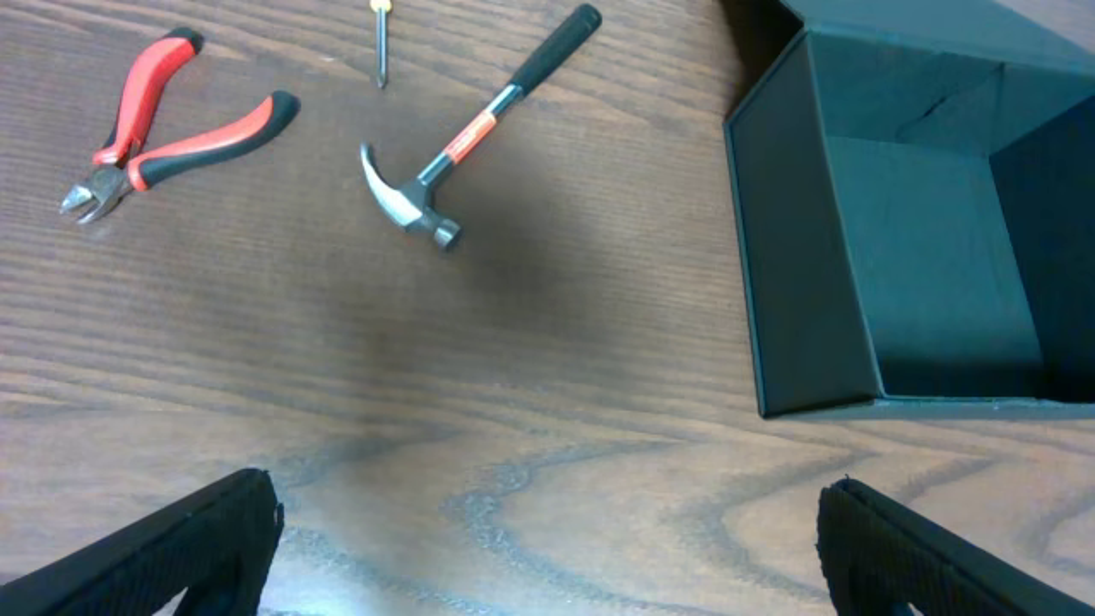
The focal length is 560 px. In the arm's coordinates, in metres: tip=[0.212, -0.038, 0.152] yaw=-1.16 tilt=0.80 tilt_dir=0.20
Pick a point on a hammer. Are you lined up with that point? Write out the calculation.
Hammer: pixel (404, 202)
Going straight down, the gripper lands at: (468, 496)
Gap right in the image ≈ -0.039 m
Gap up in the image ≈ 0.135 m
Image right, in the arm's axes = (cos(yaw), sin(yaw)) = (cos(-1.16), sin(-1.16)) = (0.399, -0.917)
Image up, in the arm's axes = (-sin(yaw), cos(yaw)) = (0.917, 0.399)
Move = gap right * image right + gap up * image up = -0.039 * (0.399, -0.917) + 0.135 * (0.917, 0.399) = (0.108, 0.090) m
New position = tip + move = (0.212, -0.038) + (0.108, 0.090) = (0.320, 0.052) m
Distance to move = sqrt(0.108^2 + 0.090^2) = 0.141 m
Lined up (within 0.02 m)? 0.141 >= 0.02, so no
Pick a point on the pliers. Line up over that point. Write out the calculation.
Pliers: pixel (127, 171)
Going straight down, the gripper lands at: (468, 496)
Gap right in the image ≈ -0.163 m
Gap up in the image ≈ 0.137 m
Image right, in the arm's axes = (cos(yaw), sin(yaw)) = (cos(-1.16), sin(-1.16)) = (0.399, -0.917)
Image up, in the arm's axes = (-sin(yaw), cos(yaw)) = (0.917, 0.399)
Move = gap right * image right + gap up * image up = -0.163 * (0.399, -0.917) + 0.137 * (0.917, 0.399) = (0.061, 0.204) m
New position = tip + move = (0.212, -0.038) + (0.061, 0.204) = (0.273, 0.166) m
Distance to move = sqrt(0.061^2 + 0.204^2) = 0.213 m
Lined up before the move (within 0.02 m)? 0.213 >= 0.02, so no
